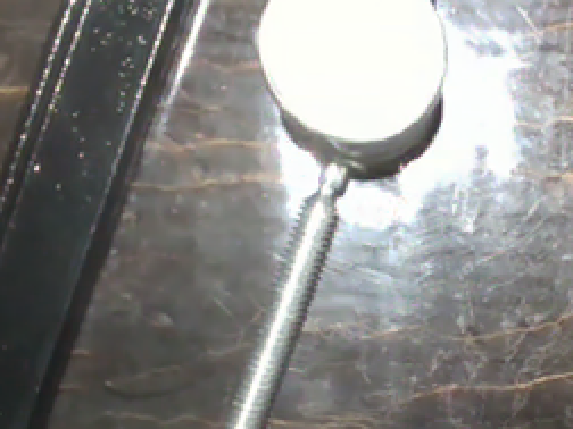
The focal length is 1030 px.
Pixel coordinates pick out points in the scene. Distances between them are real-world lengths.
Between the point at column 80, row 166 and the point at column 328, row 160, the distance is 10.0 cm.
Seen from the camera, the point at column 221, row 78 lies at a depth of 43.6 cm.
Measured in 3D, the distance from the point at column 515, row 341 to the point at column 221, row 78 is 16.3 cm.
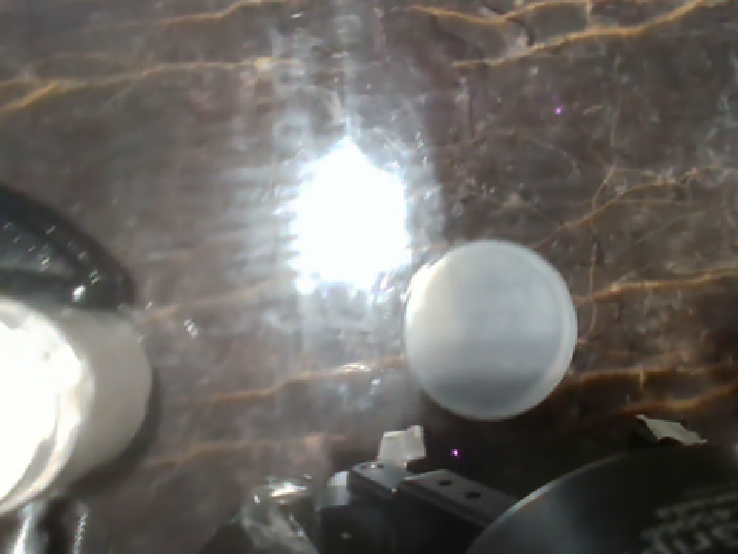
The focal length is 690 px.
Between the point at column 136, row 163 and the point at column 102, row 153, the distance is 1.4 cm.
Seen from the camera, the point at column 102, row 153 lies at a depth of 27.8 cm.
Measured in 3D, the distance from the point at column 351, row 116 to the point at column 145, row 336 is 11.7 cm.
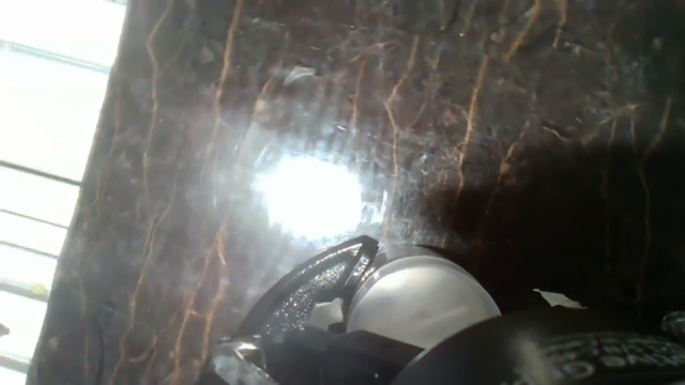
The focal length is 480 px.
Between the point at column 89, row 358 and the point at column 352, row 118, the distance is 20.9 cm.
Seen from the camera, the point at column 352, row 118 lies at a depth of 28.2 cm.
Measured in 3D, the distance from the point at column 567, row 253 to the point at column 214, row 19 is 24.5 cm.
